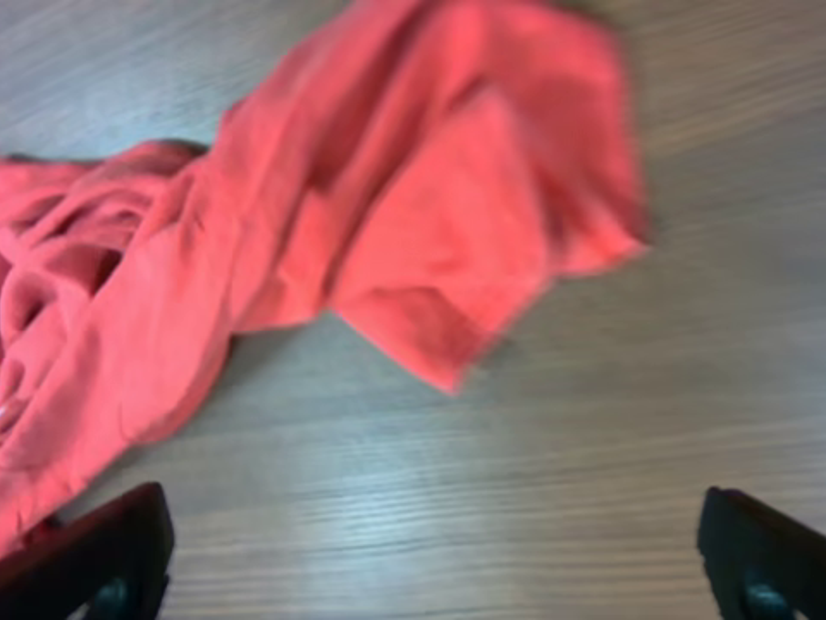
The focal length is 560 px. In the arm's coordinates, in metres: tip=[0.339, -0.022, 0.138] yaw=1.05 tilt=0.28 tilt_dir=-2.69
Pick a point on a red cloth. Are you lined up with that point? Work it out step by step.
Red cloth: pixel (412, 183)
Spot straight below the gripper: (530, 299)
Offset right in the image ~ -0.042 m
Offset up in the image ~ 0.049 m
Image right, in the arm's axes = (cos(yaw), sin(yaw)) = (cos(1.05), sin(1.05)) = (0.498, 0.867)
Image up, in the arm's axes = (-sin(yaw), cos(yaw)) = (-0.867, 0.498)
Move = offset right * image right + offset up * image up = -0.042 * (0.498, 0.867) + 0.049 * (-0.867, 0.498) = (-0.063, -0.012) m
Goal = tip + move = (0.339, -0.022) + (-0.063, -0.012) = (0.276, -0.034) m
Length of the move = sqrt((-0.063)**2 + (-0.012)**2) = 0.064 m
Lined up (within 0.02 m)? 0.064 >= 0.02, so no
